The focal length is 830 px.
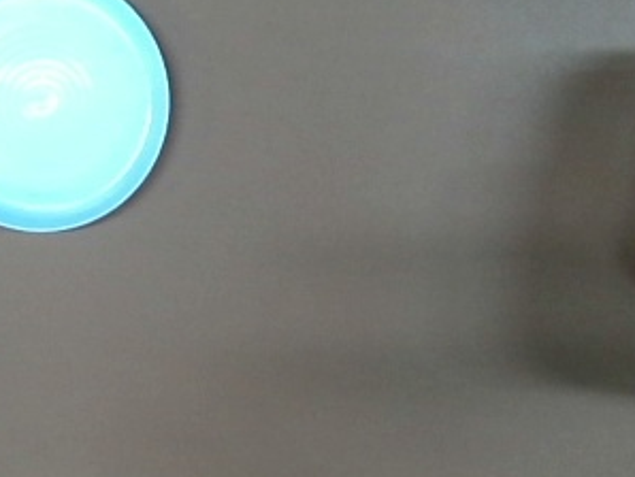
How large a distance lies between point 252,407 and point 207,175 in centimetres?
18.2

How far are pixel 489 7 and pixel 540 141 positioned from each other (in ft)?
0.345

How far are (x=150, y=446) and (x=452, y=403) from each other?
9.33 inches

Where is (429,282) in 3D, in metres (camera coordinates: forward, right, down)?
(0.646, 0.082, 0.034)

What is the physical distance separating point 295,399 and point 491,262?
0.181 metres

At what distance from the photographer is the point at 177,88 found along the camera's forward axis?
598 millimetres

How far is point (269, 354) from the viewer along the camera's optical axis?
63.2cm

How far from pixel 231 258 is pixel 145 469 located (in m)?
0.178

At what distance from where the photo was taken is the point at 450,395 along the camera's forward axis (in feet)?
2.161

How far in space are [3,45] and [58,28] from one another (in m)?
0.042

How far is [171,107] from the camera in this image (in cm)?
59.9

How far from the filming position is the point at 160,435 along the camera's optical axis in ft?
2.050

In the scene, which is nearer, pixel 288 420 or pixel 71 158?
pixel 71 158

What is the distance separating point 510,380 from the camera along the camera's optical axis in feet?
2.183

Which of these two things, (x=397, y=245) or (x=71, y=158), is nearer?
(x=71, y=158)

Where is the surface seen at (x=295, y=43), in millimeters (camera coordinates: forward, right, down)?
(609, -18, -141)

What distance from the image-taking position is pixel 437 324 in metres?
0.651

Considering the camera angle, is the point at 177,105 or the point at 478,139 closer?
the point at 177,105

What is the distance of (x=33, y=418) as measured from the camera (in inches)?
23.88

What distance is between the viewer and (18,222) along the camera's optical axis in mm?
574

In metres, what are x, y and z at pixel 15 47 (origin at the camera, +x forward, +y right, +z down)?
(0.571, -0.215, -0.137)
